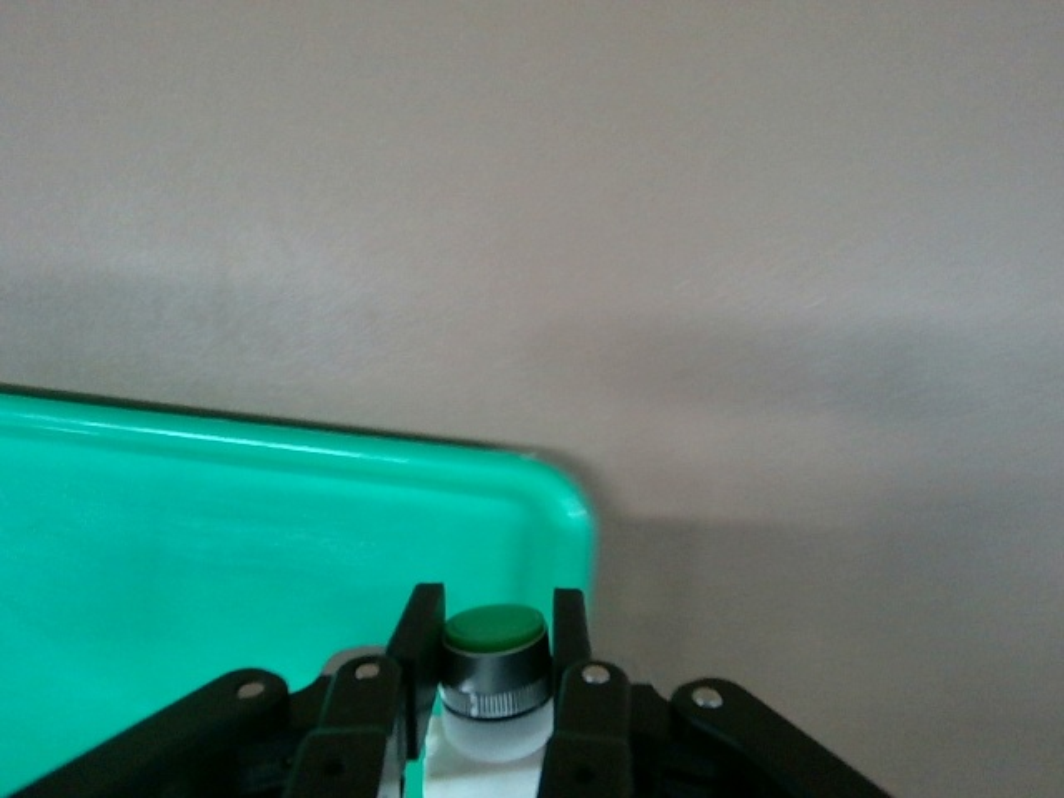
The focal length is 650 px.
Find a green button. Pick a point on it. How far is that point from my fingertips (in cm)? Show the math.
Where the fingertips would meet: pixel (496, 649), depth ≈ 16.4 cm
Green button: pixel (491, 655), depth ≈ 13.1 cm
Forward = object depth - fingertip depth = 13.1 - 16.4 = -3.3 cm
Right of the fingertips ≈ 0.1 cm
Down from the fingertips ≈ -1.1 cm
Distance = sqrt(forward^2 + right^2 + down^2) = sqrt((-3.3)^2 + 0.1^2 + (-1.1)^2) = 3.5 cm
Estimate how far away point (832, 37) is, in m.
0.22
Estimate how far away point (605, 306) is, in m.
0.23
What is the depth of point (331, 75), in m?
0.23
